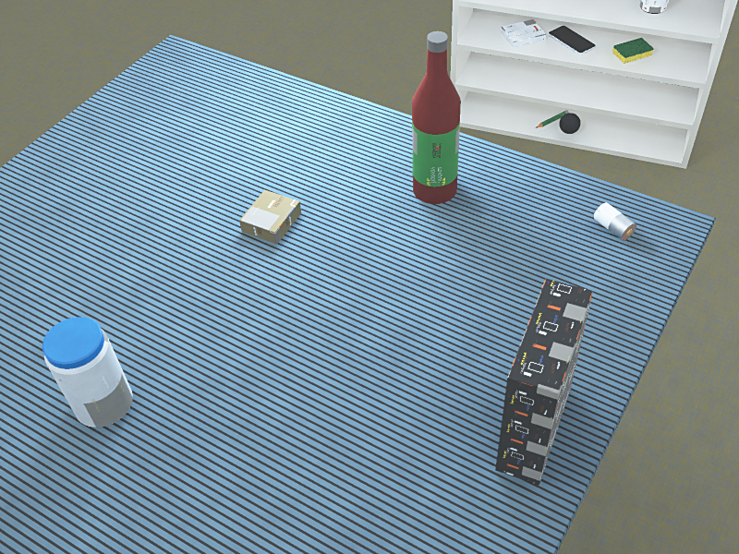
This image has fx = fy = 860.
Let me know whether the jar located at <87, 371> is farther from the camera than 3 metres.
no
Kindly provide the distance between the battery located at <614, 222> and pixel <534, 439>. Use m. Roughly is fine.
Looks like 0.5 metres.
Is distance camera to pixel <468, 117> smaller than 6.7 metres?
yes
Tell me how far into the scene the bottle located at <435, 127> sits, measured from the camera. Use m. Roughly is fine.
Around 1.3 metres.
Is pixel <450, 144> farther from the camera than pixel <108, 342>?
yes
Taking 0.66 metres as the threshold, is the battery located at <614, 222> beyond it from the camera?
yes
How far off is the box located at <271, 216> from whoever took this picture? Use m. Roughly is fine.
Maybe 1.4 metres.
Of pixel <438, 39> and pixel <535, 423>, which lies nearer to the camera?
Pixel <535, 423> sits closer.
